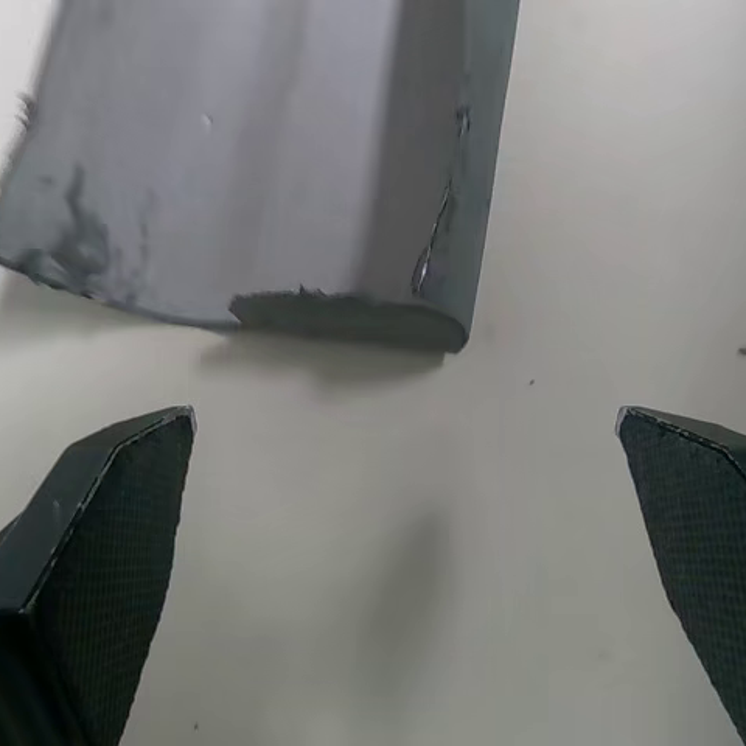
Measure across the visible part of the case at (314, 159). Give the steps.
Physical span ≈ 11.2 cm
Opposite edges: (19, 129), (492, 178)
Apparent span = sqrt((492 - 19)^2 + (178 - 129)^2) = 476 px
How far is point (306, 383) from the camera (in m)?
0.157
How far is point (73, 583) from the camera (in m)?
0.061
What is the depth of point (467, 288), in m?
0.134
